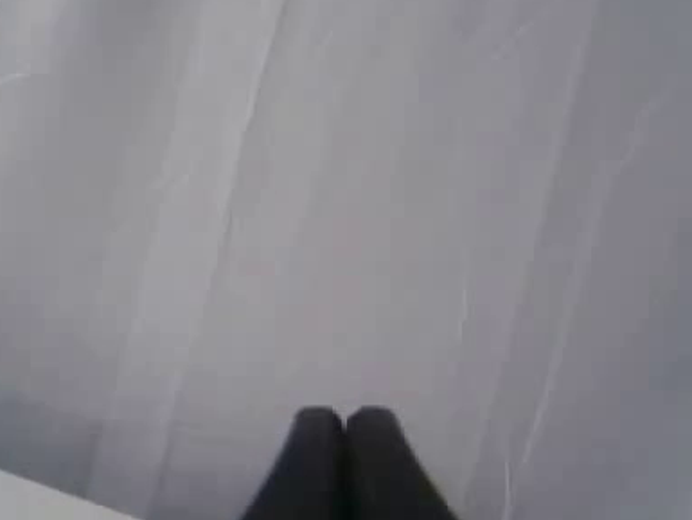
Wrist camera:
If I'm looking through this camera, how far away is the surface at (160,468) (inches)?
approximately 31.0 inches
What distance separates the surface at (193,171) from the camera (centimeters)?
approximately 77.5 centimeters
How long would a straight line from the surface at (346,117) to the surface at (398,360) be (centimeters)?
approximately 21.3 centimeters
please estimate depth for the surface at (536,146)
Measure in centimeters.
approximately 73.8 centimeters
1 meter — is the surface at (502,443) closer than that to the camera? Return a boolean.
true
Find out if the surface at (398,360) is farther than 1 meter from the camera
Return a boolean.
false
